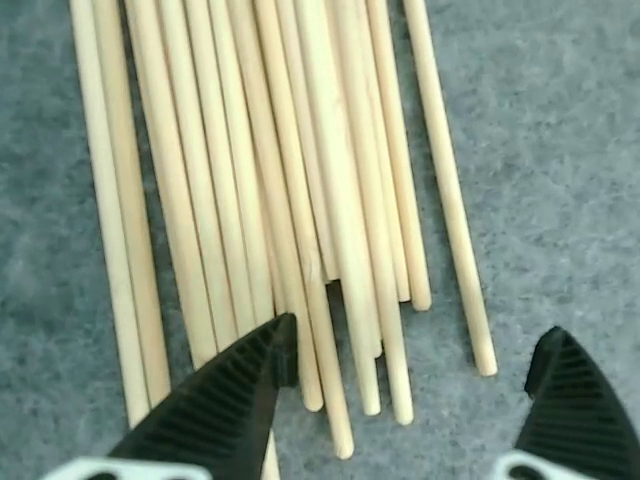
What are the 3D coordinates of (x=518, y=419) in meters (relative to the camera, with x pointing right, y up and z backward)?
(0.055, -0.052, -0.132)

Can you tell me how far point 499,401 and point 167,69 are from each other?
129 mm

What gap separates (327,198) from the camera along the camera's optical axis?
117mm

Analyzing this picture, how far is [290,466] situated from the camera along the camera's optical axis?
125mm

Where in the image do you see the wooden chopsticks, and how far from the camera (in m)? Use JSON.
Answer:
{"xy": [300, 199], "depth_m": 0.117}

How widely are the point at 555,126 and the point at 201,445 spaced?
4.85 inches

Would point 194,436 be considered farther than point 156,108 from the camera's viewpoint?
No

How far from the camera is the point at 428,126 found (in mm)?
126

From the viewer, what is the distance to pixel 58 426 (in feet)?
0.385

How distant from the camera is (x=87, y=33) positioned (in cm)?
11.3

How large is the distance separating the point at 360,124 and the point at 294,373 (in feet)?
0.217

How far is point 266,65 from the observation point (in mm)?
117

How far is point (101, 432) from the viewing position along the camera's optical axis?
0.118 m

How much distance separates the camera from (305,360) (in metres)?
0.121

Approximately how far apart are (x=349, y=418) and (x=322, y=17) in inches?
4.24

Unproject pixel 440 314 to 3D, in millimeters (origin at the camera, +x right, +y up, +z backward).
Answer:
(31, -21, -129)

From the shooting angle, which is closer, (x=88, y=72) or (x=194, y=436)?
(x=194, y=436)
